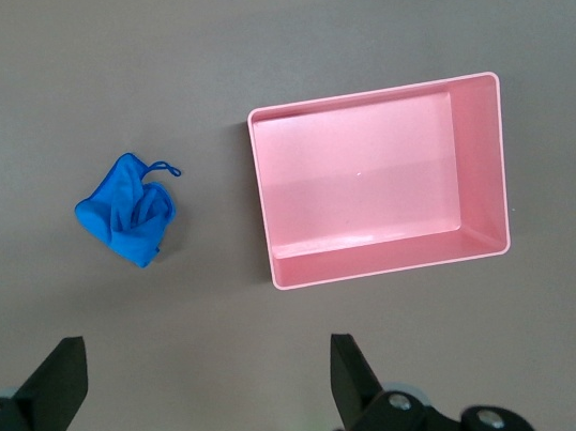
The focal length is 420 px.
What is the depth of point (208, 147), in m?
0.623
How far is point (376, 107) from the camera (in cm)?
61.5
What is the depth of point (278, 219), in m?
0.639
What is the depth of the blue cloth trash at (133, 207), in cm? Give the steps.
Actual size ≈ 14.7 cm
Edges: (106, 243), (167, 164)
Apparent size = √((167 − 106)² + (243 − 164)²) = 100 px
Depth = focal length × actual size / apparent size = 420 × 14.7 / 100 = 61.7 cm
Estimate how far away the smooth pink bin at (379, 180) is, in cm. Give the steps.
Actual size ≈ 33.2 cm
Edges: (261, 200), (502, 162)
Apparent size = √((502 − 261)² + (200 − 162)²) = 244 px
Depth = focal length × actual size / apparent size = 420 × 33.2 / 244 = 57.1 cm
